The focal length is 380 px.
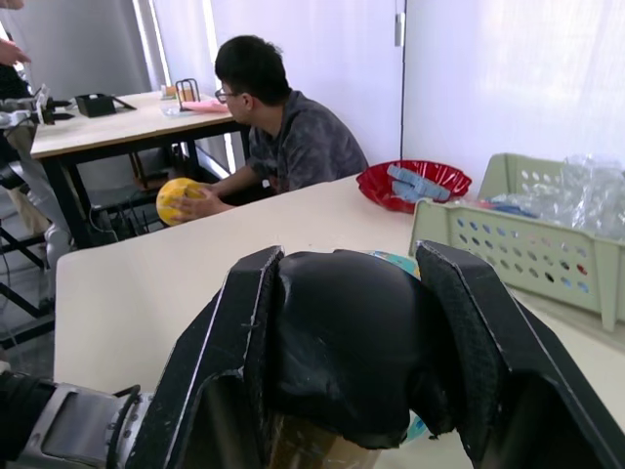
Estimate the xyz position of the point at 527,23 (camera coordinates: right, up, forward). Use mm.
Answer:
(426, 410, 734)

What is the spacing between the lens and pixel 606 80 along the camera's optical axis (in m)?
0.643

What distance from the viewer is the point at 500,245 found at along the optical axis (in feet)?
1.691

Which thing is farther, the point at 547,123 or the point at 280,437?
the point at 547,123

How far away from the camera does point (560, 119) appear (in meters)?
0.722

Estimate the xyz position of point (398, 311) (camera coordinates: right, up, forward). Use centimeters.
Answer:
(1.7, -1.5, 7.3)

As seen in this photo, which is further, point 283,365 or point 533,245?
point 533,245

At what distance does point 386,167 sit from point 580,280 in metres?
0.535

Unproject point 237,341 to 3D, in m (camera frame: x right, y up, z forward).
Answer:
(-0.012, -0.018, 0.060)

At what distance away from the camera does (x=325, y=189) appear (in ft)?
3.122

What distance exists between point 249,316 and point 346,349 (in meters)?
0.018

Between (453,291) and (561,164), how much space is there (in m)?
0.724

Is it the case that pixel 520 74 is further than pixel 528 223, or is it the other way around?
pixel 520 74

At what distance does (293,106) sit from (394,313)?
1259 mm

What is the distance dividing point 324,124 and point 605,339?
93.3 centimetres

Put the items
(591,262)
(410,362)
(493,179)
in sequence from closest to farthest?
(410,362), (591,262), (493,179)

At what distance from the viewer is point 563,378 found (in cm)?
5.7

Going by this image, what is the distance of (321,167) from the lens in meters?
1.149

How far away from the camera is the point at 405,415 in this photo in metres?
0.062

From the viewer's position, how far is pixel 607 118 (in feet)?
2.144

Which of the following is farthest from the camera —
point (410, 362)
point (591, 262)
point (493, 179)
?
point (493, 179)

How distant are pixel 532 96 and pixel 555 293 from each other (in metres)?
0.465

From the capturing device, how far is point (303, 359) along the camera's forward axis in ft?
0.221
